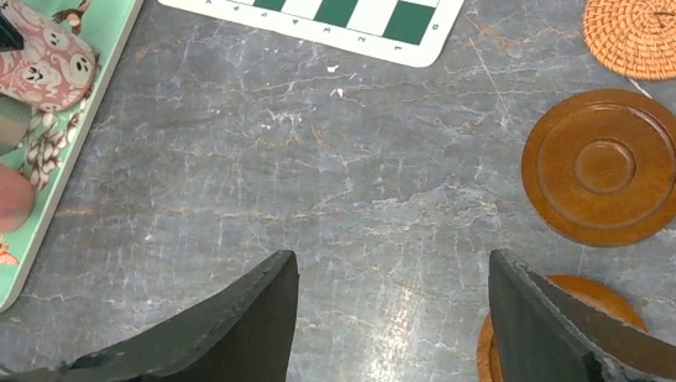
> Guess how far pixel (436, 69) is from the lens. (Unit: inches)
Around 16.7 inches
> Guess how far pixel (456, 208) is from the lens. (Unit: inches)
Around 15.2 inches
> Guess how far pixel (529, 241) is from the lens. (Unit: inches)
Around 14.1 inches
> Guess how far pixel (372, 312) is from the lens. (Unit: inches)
Around 15.5 inches
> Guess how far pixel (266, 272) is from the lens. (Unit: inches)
Around 4.8 inches
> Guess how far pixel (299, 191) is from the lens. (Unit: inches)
Around 17.7 inches
